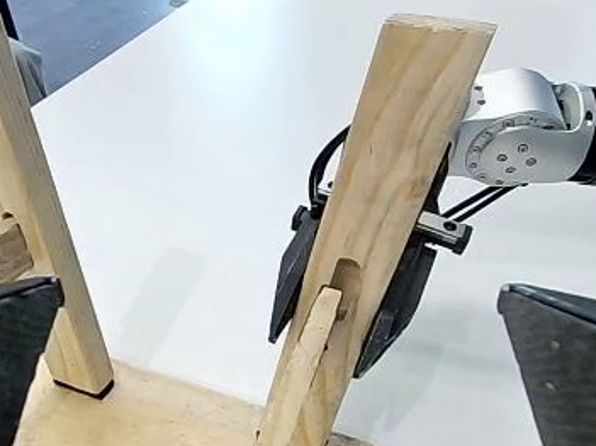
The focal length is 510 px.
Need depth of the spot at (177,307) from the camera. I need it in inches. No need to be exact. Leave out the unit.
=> 15
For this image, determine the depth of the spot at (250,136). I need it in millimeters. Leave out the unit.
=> 589
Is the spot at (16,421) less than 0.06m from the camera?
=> no
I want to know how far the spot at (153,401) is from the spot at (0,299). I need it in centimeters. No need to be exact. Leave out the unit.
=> 27
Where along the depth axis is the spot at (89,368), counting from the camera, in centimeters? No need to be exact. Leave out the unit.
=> 30
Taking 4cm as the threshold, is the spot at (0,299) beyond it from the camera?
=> yes
